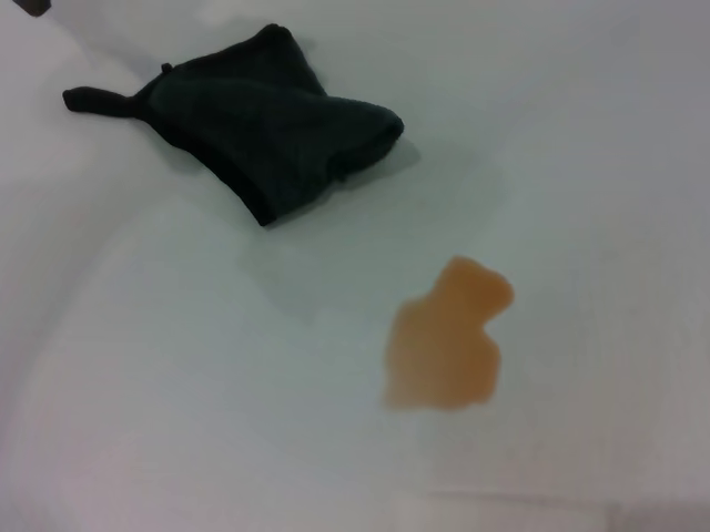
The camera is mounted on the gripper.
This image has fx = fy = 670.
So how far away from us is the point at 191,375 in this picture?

291 mm

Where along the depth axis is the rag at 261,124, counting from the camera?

321 mm

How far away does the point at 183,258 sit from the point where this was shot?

318 mm

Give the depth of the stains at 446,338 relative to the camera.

287 mm

